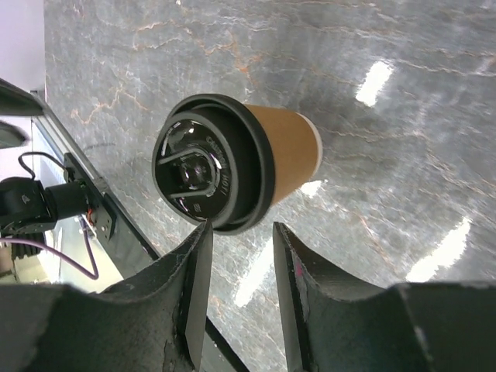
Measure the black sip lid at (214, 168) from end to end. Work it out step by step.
Physical size ≈ 7.7 cm
Edge pixels: (194, 222), (240, 103)
Apparent size = √((240 - 194)² + (222 - 103)²) = 128 px
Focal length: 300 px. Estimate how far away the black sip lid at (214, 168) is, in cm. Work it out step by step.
Depth = focal length · physical size / apparent size = 300 · 7.7 / 128 = 18.0 cm
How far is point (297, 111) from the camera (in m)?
0.244
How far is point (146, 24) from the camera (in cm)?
35.0
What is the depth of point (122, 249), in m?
0.527
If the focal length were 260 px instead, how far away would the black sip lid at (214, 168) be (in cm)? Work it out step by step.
Depth = focal length · physical size / apparent size = 260 · 7.7 / 128 = 15.6 cm
